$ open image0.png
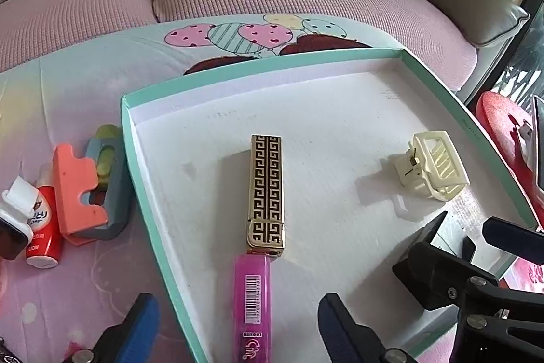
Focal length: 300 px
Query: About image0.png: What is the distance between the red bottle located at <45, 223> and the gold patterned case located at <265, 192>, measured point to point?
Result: 139mm
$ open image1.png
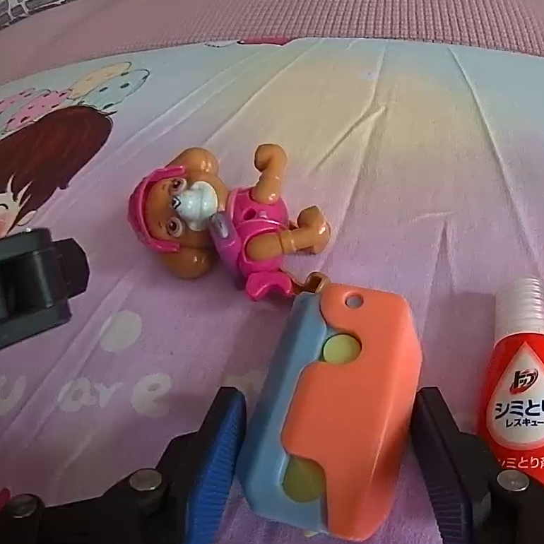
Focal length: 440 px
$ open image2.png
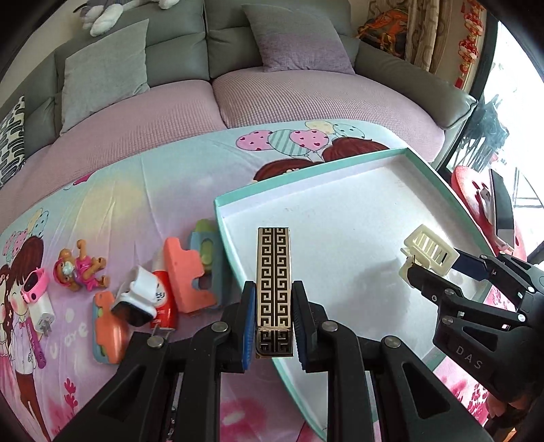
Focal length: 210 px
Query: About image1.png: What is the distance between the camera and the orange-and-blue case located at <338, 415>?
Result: 99mm
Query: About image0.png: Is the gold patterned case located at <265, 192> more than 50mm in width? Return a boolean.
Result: False
